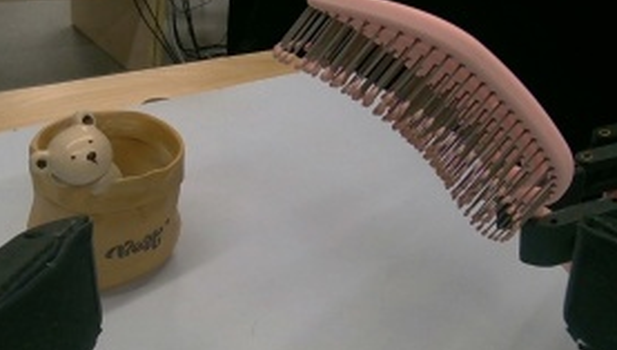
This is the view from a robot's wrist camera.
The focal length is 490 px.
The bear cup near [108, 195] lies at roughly 23 cm from the camera.
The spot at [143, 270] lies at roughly 27 cm from the camera.
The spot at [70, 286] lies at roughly 8 cm from the camera.
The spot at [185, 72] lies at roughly 56 cm from the camera.
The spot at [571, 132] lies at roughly 108 cm from the camera.
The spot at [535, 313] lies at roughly 34 cm from the camera.
